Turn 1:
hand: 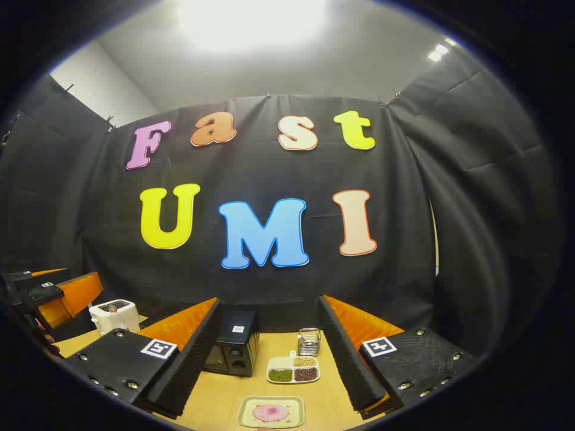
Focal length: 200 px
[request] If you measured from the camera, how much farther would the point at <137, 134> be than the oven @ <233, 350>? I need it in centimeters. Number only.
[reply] 34.9
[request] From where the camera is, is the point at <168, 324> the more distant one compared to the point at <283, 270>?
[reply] no
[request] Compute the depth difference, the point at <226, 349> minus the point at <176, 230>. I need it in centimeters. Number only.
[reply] -35.7
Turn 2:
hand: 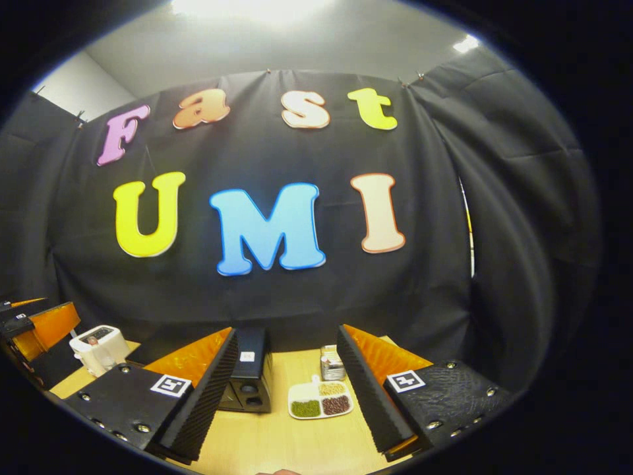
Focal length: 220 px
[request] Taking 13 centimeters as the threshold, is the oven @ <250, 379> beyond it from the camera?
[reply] yes
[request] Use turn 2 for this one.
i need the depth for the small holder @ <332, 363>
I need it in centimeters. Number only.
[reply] 49.3
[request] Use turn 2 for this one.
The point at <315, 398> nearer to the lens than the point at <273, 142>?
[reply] yes
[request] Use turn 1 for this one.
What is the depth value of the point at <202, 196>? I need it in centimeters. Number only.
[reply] 75.6
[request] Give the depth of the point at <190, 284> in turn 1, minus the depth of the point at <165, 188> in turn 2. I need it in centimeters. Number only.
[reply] 10.5
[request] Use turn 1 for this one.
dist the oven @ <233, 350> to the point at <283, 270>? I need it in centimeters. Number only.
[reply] 40.8
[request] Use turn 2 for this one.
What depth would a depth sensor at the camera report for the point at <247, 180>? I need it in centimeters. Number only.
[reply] 63.2
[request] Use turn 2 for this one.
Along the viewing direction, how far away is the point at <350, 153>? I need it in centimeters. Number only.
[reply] 70.8
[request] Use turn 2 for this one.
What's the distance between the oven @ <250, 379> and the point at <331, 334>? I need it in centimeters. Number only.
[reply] 41.6
